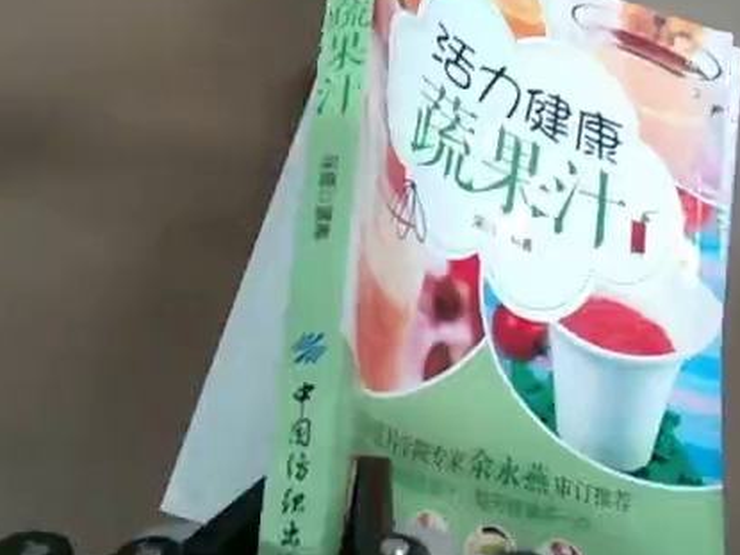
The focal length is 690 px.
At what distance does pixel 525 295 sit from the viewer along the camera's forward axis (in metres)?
0.212

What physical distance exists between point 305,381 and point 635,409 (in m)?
0.141

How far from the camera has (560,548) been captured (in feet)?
0.655

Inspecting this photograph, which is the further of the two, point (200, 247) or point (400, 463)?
point (200, 247)

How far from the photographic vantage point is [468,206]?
203mm

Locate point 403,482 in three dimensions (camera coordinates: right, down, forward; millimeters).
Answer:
(9, 52, 175)

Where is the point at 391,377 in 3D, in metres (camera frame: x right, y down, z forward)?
(0.005, 0.025, 0.173)

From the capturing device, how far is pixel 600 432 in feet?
0.707

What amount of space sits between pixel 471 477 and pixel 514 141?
0.346 ft

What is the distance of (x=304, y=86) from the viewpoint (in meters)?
0.327

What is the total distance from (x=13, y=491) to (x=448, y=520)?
16.9cm

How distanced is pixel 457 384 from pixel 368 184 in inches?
2.75

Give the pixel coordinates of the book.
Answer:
(503, 298)

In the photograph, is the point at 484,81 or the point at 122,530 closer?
the point at 484,81

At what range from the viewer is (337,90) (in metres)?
0.138

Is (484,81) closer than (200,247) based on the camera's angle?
Yes

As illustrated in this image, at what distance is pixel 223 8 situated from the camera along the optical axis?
13.46 inches

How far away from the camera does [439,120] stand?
197 millimetres
